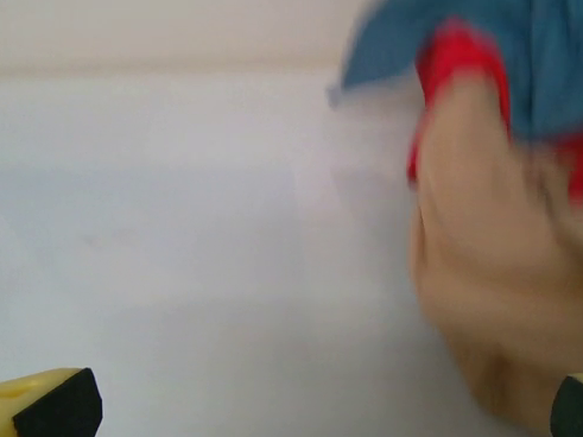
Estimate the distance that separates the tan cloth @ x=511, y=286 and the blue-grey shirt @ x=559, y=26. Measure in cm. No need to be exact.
14 centimeters.
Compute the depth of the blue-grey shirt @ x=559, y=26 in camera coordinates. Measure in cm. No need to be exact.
21 centimeters.
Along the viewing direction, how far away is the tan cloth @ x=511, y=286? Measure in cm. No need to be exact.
15 centimeters.
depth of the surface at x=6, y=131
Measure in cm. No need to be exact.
43 centimeters.
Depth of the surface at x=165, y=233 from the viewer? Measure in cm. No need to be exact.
32 centimeters.
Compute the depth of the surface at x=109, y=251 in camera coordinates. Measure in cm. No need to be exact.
31 centimeters.
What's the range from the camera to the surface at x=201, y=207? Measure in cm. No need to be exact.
34 centimeters.
